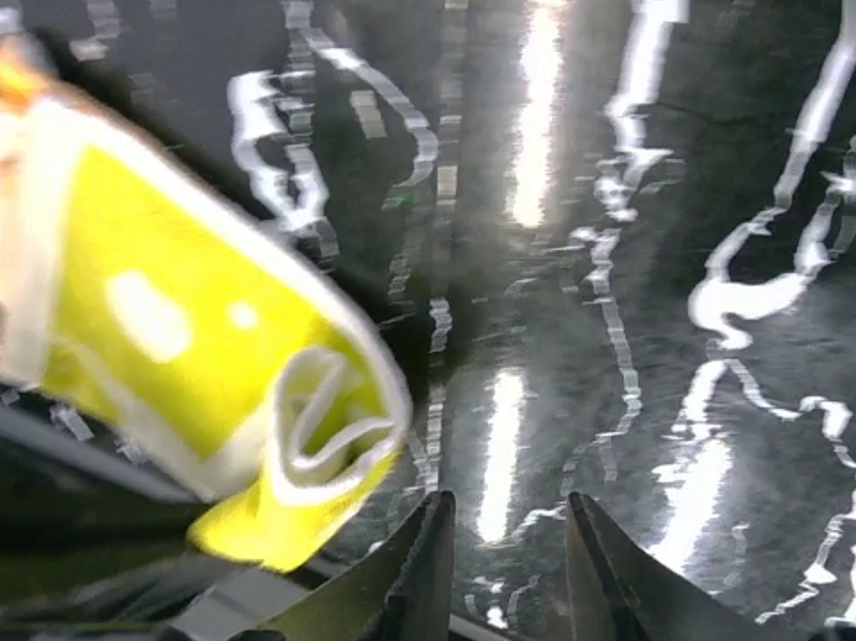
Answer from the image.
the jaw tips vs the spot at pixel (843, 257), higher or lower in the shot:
lower
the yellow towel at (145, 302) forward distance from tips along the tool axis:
10.0 cm
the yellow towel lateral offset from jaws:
left by 12.3 cm
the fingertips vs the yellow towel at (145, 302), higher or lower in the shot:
lower
